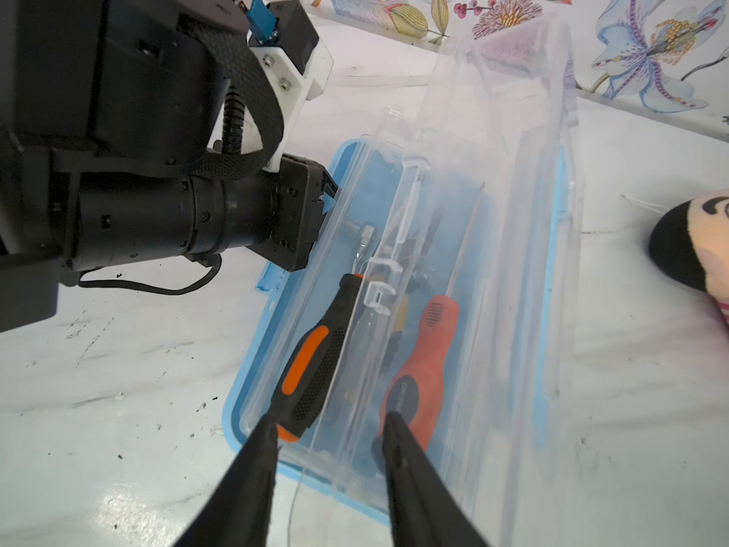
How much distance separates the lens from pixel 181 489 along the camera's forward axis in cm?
24.5

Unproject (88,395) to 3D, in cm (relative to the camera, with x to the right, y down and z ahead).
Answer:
(-24.7, 10.3, 25.1)

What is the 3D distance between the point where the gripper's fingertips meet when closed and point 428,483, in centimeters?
3.7

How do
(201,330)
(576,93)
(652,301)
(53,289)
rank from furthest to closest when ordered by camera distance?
(576,93), (652,301), (201,330), (53,289)

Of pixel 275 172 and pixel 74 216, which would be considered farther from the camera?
pixel 275 172

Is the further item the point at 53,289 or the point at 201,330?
the point at 201,330

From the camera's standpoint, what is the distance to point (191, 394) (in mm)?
267

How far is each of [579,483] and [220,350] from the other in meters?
0.34

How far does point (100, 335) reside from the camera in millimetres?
267

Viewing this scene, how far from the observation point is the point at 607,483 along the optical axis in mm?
308

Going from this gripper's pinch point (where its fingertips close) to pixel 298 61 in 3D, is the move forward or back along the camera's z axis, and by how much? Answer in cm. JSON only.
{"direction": "forward", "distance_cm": 8.5}

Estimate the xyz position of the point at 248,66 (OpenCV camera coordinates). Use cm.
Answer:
(-4.0, -6.7, 9.9)

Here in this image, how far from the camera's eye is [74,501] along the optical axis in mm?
229

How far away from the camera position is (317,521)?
25.6 cm

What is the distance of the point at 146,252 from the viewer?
0.437 feet

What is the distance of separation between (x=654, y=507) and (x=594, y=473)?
0.05m

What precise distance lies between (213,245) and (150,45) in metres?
0.10

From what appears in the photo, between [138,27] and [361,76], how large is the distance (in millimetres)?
396

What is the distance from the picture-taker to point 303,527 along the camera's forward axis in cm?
25.3

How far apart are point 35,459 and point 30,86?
31.1 centimetres

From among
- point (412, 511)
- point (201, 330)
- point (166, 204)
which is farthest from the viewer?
point (201, 330)

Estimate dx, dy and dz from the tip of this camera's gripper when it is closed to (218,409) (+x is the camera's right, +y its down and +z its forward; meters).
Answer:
(-0.120, 0.068, 0.172)

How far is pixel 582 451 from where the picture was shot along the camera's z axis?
313mm

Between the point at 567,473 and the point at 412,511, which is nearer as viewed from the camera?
the point at 412,511

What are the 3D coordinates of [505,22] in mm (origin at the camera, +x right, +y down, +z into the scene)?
(195, -332, 444)

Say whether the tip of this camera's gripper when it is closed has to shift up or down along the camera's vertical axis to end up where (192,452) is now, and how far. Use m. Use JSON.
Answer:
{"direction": "down", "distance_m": 0.098}

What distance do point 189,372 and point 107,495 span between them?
4.04 inches
